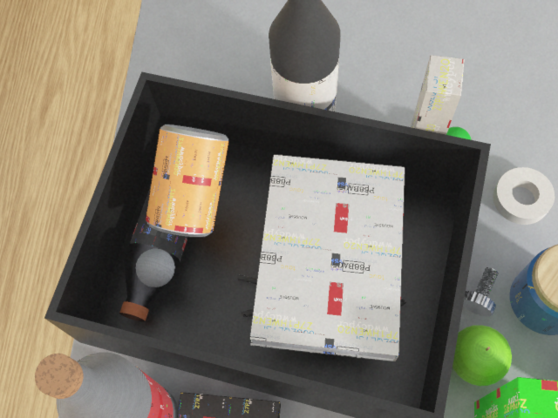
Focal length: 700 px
Depth of the book at x=331, y=259 from the viewer (centimeters)?

72.5 centimeters

Checking: how far is the bolt at x=481, y=294 from my camera right now (centimeters)?

77.7 centimeters

I want to know how far the spot at x=26, y=74 is from the camera. Use centimeters.

204.6 centimeters

Depth of the spot at x=432, y=295 from the viewer (centimeters)?

81.3 centimeters

